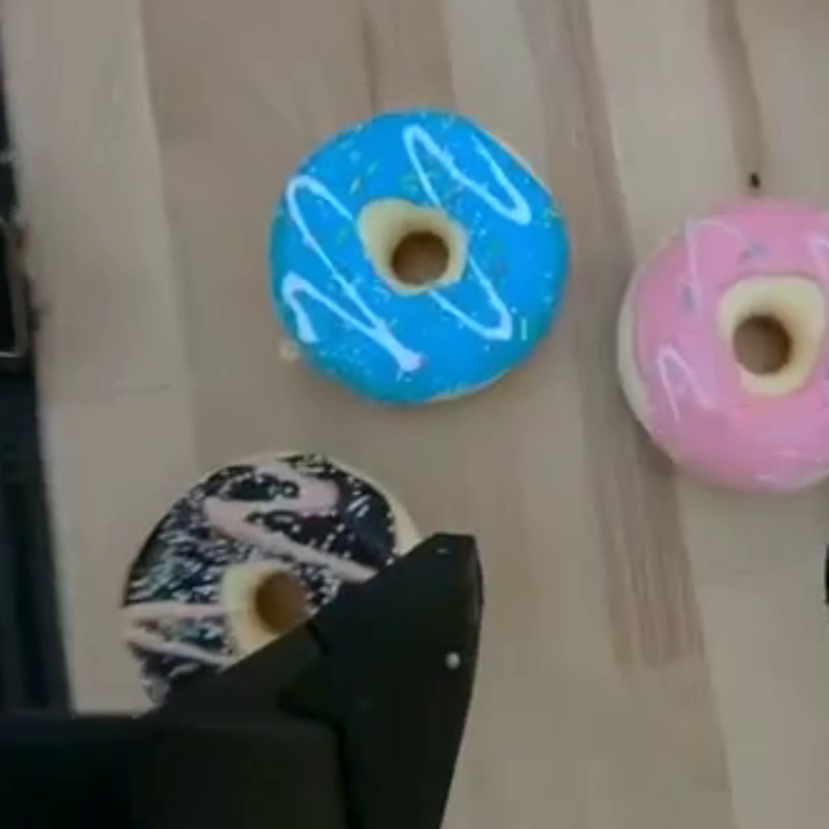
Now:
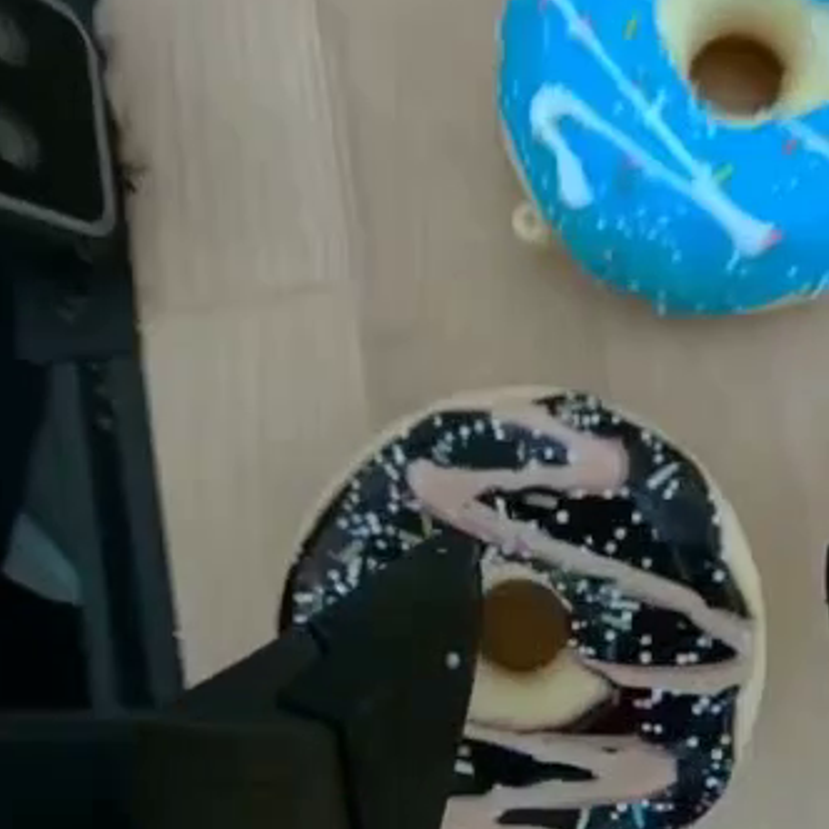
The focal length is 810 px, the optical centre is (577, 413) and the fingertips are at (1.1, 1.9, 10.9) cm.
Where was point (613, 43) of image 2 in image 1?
[328, 248]
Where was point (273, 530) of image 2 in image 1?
[126, 541]
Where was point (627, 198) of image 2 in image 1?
[337, 338]
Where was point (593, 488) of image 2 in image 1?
[314, 510]
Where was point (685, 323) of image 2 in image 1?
[393, 408]
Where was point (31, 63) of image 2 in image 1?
out of view
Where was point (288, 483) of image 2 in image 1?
[141, 510]
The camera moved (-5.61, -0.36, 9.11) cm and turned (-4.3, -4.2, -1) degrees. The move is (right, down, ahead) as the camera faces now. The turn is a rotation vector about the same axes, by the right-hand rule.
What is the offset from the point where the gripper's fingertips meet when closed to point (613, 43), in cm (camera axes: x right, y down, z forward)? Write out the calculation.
In image 1: (328, 248)
Lens distortion: small
Without the rotation = (328, 248) rotated by (4.3, 4.2, 1) degrees = (391, 184)
Disparity in x = 391 - 613 = -222 px
Pixels from centre = 391 - 577 = -186 px
Depth = (focal length × move right - pixels from centre × move ahead) / disparity = (810 × (-5.61) - (-186) × 9.11) / (-222) = (-4544.1 - (-1694.46)) / (-222) = -2849.64 / (-222) = 12.8 cm
Right of the camera = (x - centre x) × depth / focal length = (613 - 577) × 12.8 / 810 = 0.6 cm
Down from the camera = (y - centre y) × depth / focal length = (43 - 413) × 12.8 / 810 = -5.8 cm
Offset = (right, down, depth) - fingertips = (0.6, -5.8, 12.8) - (1.1, 1.9, 10.9) = (-0.5, -7.7, 1.9) cm
Between the fingers? no
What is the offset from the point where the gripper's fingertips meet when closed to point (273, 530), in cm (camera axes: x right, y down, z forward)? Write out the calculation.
In image 1: (126, 541)
Lens distortion: too large to triangulate
Depth ≈ 15.8 cm
Right of the camera = (x - centre x) × depth / focal length = (273 - 577) × 15.8 / 810 = -5.9 cm
Down from the camera = (y - centre y) × depth / focal length = (530 - 413) × 15.8 / 810 = 2.3 cm
Offset = (right, down, depth) - fingertips = (-5.9, 2.3, 15.8) - (1.1, 1.9, 10.9) = (-7.0, 0.4, 4.9) cm
Between the fingers? no
